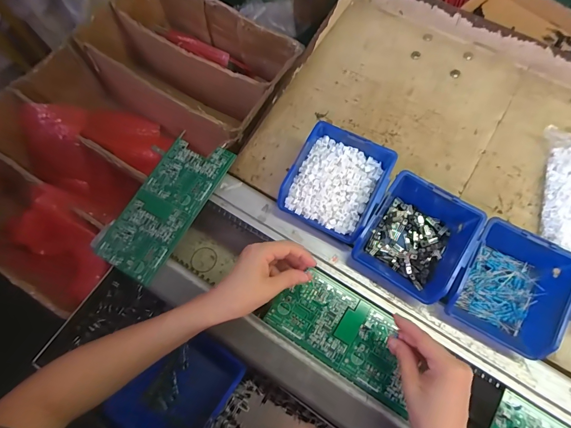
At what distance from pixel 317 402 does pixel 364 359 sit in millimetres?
78

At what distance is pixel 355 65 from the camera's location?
0.555 metres

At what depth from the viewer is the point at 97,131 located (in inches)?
23.21

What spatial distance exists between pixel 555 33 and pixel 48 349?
1042mm

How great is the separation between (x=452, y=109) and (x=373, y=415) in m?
0.449

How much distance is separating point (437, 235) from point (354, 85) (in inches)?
10.53

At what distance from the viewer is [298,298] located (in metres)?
0.443

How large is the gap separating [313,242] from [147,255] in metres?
0.224

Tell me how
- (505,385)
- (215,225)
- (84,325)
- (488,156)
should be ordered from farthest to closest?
(215,225)
(488,156)
(84,325)
(505,385)

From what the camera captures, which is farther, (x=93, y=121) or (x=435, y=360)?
(x=93, y=121)

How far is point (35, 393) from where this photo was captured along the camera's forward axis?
0.318 metres

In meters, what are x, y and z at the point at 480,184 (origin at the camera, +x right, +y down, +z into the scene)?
(0.281, -0.042, 0.489)

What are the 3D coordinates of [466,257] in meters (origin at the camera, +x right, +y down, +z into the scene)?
(0.215, 0.052, 0.400)

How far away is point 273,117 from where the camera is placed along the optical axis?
0.540 meters

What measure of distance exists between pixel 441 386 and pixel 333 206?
23.4 centimetres

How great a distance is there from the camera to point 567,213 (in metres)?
0.449

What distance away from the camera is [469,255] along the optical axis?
0.400 metres

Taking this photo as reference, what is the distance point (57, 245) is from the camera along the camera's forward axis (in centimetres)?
60.4

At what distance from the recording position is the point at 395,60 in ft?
1.821

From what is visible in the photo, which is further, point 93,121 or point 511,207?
point 93,121

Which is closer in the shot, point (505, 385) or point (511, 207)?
point (505, 385)

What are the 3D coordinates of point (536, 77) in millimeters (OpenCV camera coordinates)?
(392, -213, 539)

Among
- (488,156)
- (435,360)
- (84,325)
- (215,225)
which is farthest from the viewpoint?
(215,225)
